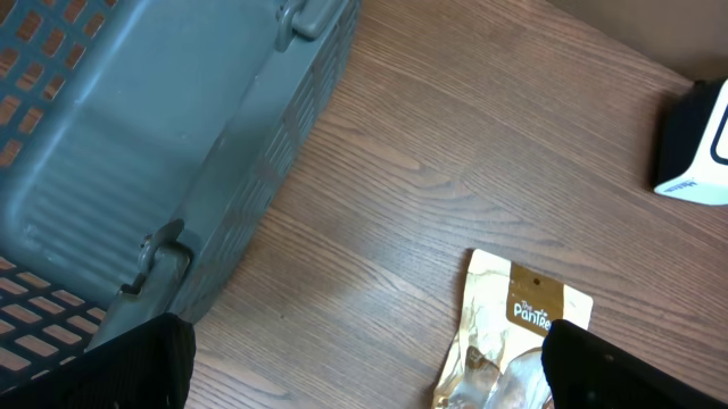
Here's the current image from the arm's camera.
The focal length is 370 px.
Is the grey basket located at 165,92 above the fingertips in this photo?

yes

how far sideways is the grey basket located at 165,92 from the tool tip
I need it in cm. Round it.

22 to the left

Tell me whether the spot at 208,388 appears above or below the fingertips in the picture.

below

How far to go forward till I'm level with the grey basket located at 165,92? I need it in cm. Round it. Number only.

34

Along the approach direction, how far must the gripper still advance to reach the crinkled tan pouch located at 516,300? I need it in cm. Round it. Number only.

23

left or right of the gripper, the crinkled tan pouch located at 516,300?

right

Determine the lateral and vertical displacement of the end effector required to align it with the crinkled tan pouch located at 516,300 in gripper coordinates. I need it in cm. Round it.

16 to the right; 18 down

